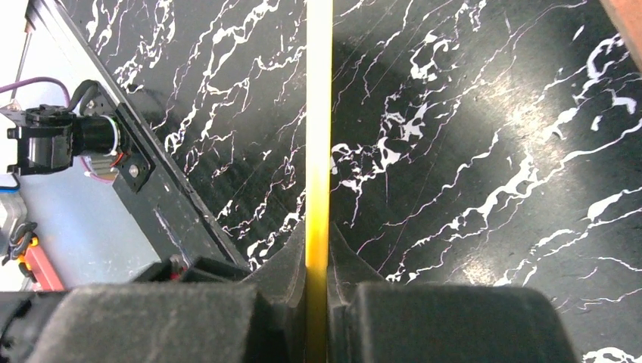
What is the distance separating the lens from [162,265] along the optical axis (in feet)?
0.717

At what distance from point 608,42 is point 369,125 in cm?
19.2

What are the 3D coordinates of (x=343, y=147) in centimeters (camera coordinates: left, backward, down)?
(-2.3, -34.8, -3.9)

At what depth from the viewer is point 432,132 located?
0.303m

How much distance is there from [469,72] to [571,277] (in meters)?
0.191

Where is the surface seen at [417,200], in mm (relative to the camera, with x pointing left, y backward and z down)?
(-93, -319, 15)

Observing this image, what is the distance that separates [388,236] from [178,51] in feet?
1.207

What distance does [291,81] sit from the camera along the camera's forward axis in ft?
1.199

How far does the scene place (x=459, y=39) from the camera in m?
0.281

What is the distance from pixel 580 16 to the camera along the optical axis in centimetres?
24.1

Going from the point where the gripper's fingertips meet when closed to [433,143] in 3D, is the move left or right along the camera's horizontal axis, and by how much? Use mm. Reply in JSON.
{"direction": "right", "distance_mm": 112}

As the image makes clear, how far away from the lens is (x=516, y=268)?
0.939 feet

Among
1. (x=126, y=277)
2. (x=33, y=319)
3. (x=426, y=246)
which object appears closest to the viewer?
(x=33, y=319)

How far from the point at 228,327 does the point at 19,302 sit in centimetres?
22.8

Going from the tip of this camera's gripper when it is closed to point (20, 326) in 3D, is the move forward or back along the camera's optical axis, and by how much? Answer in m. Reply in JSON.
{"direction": "forward", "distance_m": 0.025}

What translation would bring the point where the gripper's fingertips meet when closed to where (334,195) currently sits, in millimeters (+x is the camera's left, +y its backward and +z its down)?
(-22, -212, -6)

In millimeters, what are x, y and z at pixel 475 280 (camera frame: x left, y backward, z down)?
(-144, -304, 89)

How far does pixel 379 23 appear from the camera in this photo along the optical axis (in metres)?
0.311

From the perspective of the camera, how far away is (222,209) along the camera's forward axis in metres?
0.445

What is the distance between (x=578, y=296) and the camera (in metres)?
0.267

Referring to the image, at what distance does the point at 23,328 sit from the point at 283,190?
0.841ft

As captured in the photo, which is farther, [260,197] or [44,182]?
[44,182]

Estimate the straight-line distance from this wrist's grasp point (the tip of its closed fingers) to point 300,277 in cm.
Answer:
6.5

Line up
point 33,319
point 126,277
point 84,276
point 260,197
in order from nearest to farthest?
point 33,319, point 260,197, point 126,277, point 84,276

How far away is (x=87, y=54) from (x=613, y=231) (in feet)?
2.398

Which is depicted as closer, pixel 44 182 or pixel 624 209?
pixel 624 209

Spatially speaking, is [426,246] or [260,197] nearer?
[426,246]
